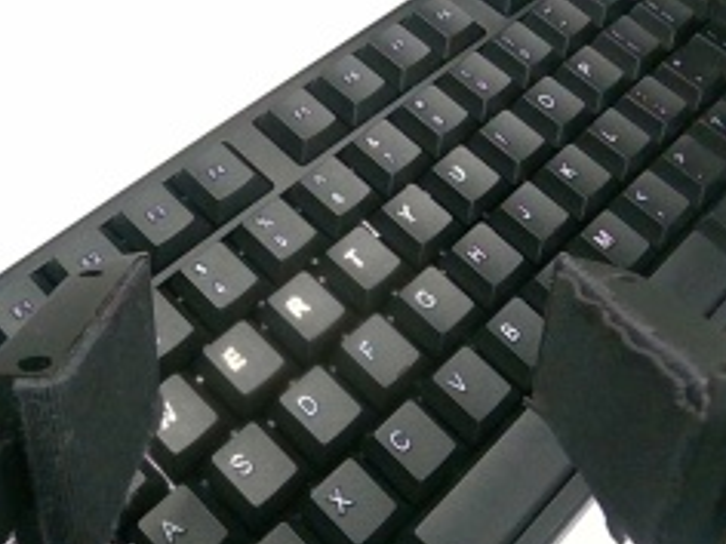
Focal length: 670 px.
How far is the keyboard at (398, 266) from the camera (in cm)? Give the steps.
Real span ≈ 13.0 cm
Opposite edges: (277, 90), (572, 518)
Span in the image = √((572 - 277)² + (518 - 90)²) = 520 px
Depth = focal length · real span / span in the image = 670 · 13.0 / 520 = 16.8 cm
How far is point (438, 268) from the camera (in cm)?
16.1
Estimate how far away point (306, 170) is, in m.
0.169
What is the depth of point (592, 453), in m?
0.096
